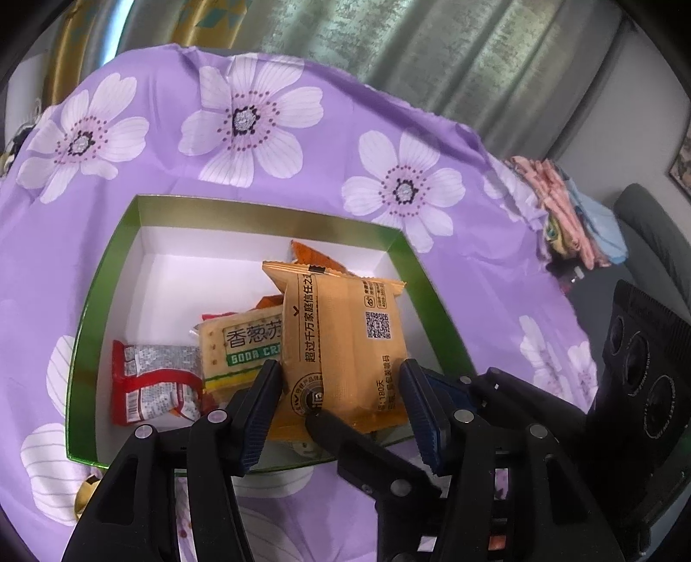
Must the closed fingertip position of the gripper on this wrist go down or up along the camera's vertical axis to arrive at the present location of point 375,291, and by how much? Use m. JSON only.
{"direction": "up", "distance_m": 0.037}

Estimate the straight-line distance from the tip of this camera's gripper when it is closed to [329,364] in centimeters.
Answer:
2.4

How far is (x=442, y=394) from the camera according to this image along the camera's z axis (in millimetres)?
91

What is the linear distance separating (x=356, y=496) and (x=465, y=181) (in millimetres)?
530

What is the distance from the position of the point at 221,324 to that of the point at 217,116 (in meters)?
0.308

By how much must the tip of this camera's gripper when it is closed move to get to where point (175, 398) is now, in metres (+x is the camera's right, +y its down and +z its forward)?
(-0.106, 0.031, 0.004)

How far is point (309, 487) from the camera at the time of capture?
151mm

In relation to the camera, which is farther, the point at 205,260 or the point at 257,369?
the point at 205,260

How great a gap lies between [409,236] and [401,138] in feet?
0.586

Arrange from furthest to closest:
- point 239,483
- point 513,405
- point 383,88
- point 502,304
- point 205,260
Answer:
point 383,88 > point 502,304 > point 205,260 > point 239,483 > point 513,405

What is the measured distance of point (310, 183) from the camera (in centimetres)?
39.7

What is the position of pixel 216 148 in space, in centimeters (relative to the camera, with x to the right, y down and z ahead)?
(-19.0, -22.0, 32.3)

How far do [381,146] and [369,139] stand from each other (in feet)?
0.083

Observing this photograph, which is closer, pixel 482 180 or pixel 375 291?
pixel 375 291

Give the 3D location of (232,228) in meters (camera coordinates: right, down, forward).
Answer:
(-0.099, -0.060, 0.219)

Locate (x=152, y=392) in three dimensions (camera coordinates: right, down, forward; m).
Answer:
(-0.123, 0.062, 0.131)

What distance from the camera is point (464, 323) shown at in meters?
0.334

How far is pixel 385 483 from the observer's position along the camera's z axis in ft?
0.234

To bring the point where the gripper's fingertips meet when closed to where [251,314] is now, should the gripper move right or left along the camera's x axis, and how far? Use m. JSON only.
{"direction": "left", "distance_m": 0.065}

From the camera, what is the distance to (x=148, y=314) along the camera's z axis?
177mm

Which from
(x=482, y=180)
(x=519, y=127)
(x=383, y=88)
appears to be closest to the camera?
(x=482, y=180)

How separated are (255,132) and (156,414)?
37.9cm

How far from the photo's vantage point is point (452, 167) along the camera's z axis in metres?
0.440

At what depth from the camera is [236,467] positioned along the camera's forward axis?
2.47 inches

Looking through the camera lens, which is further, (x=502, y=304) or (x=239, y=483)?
(x=502, y=304)

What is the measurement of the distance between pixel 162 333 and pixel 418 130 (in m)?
0.471

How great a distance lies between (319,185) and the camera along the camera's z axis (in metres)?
0.401
